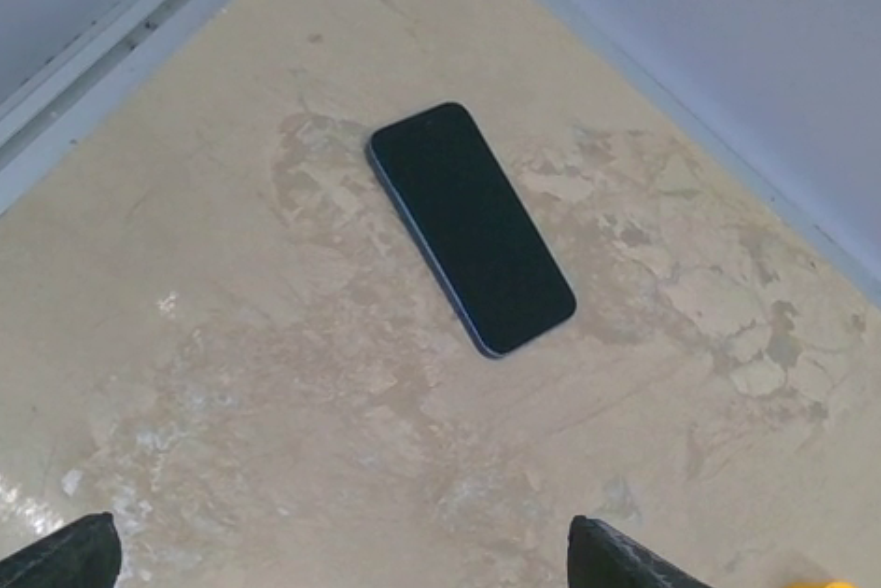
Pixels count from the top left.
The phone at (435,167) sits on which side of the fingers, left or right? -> right
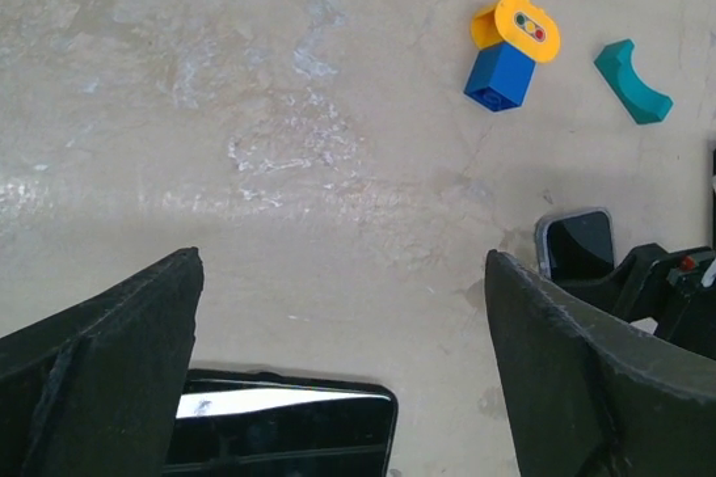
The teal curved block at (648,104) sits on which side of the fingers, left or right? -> right
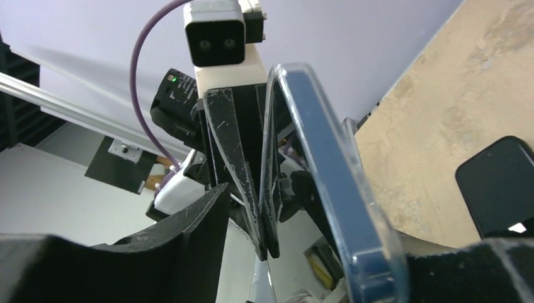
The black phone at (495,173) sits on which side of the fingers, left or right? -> right
